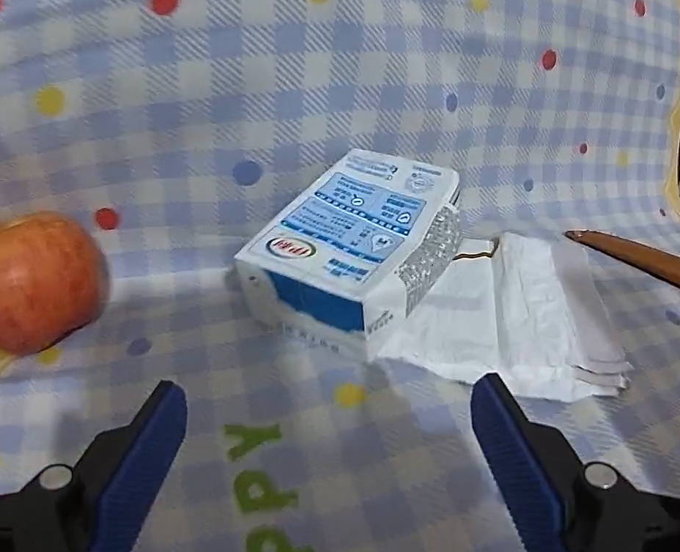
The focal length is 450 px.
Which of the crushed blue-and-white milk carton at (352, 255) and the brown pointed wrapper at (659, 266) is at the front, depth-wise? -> The crushed blue-and-white milk carton
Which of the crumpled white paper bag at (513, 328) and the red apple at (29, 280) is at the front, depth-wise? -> The red apple
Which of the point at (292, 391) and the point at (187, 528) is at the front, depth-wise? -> The point at (187, 528)
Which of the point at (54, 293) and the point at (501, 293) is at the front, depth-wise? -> The point at (54, 293)
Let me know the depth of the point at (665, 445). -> 15.7 cm
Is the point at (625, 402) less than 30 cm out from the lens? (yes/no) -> Yes
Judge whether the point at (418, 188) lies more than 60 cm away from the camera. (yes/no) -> No
